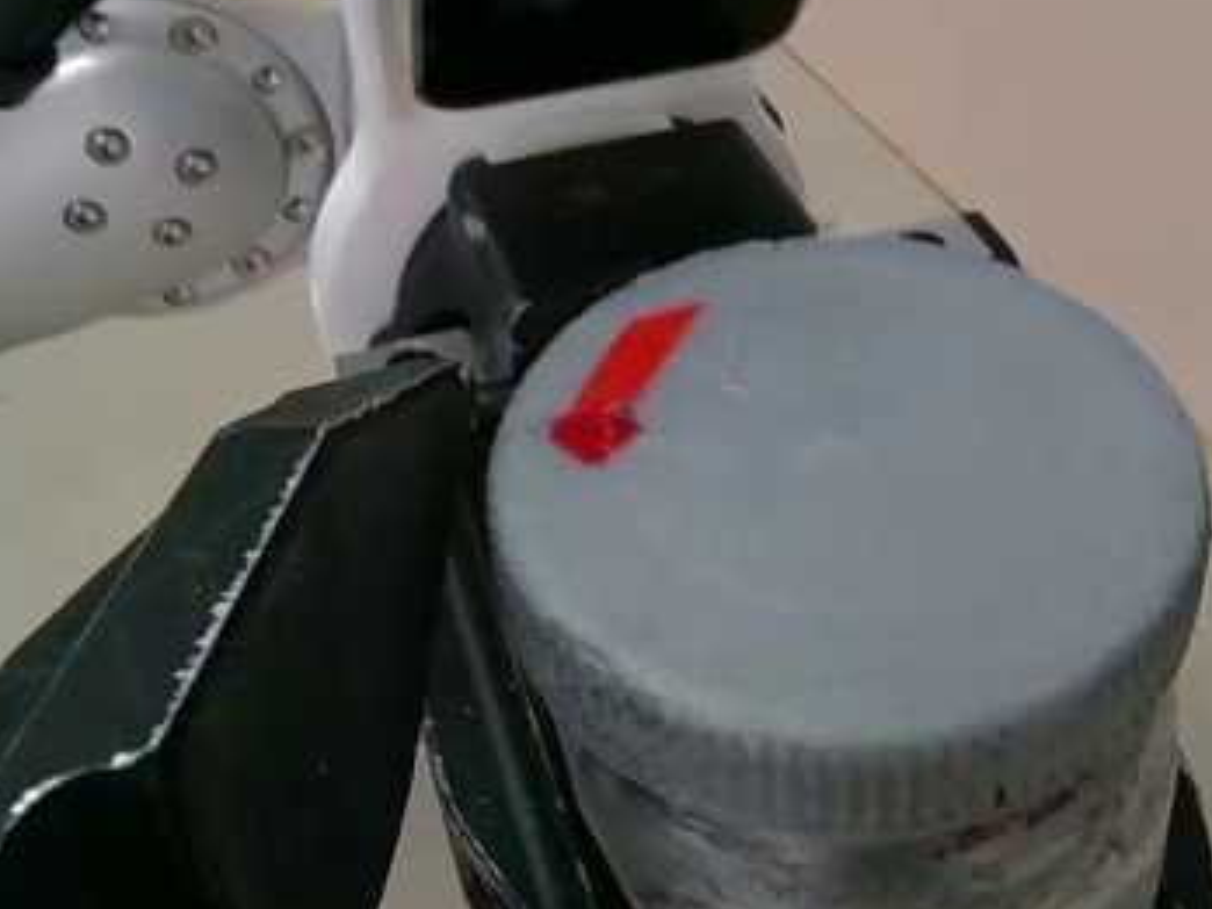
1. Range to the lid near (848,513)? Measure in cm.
8.7 cm
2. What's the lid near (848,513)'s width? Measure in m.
0.045 m
